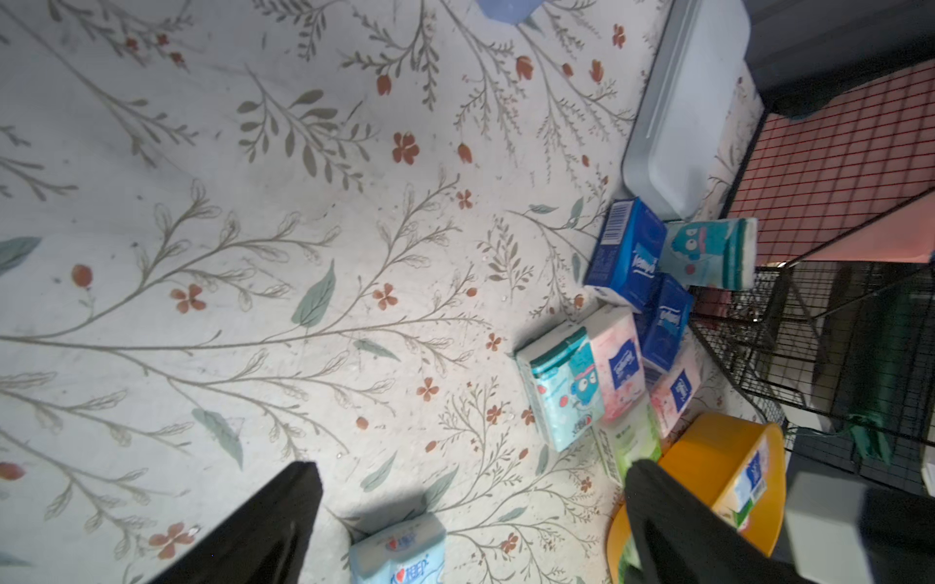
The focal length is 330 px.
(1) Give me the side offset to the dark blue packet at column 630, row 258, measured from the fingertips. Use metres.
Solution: Something like 0.13 metres right.
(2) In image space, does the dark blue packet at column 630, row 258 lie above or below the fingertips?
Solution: The dark blue packet at column 630, row 258 appears above the fingertips in the picture.
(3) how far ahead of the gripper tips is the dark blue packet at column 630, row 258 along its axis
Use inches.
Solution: About 7 inches along the axis.
